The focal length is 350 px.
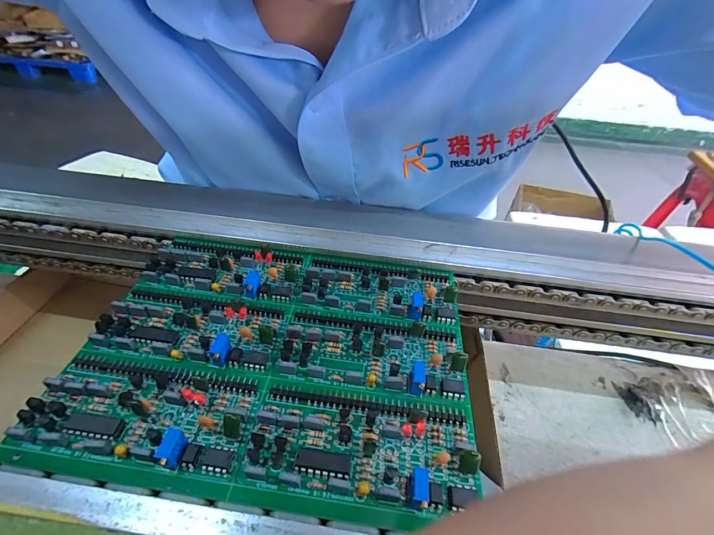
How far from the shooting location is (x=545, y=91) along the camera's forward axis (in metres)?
0.158

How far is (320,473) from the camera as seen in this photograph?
11.6 cm

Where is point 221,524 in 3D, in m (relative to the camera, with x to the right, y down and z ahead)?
(-0.040, 0.076, 0.101)

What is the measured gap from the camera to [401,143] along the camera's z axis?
0.619 ft

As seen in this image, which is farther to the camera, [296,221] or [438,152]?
[296,221]

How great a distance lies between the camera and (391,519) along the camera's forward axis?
0.363ft

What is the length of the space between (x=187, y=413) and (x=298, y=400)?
0.042 metres

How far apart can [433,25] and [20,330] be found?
1.157 feet

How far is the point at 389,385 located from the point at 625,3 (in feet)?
0.575

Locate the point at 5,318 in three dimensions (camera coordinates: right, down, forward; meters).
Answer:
(-0.270, 0.039, 0.260)

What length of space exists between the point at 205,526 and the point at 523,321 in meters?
0.196

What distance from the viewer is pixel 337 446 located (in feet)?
0.410

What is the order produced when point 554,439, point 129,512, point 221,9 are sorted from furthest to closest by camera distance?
point 554,439 > point 221,9 > point 129,512

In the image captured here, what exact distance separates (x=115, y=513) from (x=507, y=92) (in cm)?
22.0

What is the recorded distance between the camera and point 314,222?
215mm

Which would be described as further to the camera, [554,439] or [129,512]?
[554,439]

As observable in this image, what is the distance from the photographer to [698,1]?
0.470 ft

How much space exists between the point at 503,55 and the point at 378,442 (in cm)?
17.7

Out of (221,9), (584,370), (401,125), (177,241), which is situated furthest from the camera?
(584,370)

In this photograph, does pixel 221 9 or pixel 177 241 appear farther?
pixel 177 241

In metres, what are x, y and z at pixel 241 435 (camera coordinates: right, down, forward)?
(-0.043, 0.061, 0.125)

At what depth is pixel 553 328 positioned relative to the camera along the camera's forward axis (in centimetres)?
21.8

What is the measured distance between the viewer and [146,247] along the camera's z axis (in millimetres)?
210
